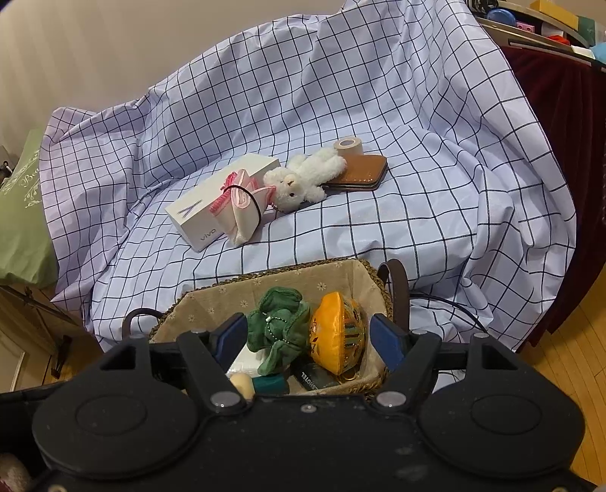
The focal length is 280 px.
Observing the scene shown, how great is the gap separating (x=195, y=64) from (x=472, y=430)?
0.69 metres

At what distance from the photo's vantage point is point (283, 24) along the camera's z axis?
468mm

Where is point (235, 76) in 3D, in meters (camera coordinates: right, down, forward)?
(-0.167, -0.382, 0.524)

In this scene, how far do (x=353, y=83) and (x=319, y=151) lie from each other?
24.9 centimetres

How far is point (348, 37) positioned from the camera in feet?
1.45

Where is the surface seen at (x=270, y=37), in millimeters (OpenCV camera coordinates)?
(-86, -449, 469)

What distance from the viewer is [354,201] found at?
351mm

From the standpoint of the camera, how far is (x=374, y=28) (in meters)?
0.42

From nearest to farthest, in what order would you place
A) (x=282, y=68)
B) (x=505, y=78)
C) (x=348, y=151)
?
(x=505, y=78) → (x=348, y=151) → (x=282, y=68)

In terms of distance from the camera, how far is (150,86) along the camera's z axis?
529 millimetres

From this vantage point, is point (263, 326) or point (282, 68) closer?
point (263, 326)

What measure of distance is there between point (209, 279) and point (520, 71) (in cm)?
47.2

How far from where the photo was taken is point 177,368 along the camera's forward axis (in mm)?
82

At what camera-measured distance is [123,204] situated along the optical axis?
507 mm

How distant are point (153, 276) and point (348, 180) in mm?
317

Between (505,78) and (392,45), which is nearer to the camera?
(505,78)

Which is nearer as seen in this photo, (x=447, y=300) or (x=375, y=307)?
(x=375, y=307)

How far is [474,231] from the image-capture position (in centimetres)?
28.2

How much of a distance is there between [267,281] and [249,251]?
0.05 m

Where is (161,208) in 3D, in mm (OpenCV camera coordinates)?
(-308, -86, 525)

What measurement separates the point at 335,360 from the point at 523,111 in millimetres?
340

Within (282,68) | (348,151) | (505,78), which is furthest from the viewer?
(282,68)

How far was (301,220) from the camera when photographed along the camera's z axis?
1.167 feet
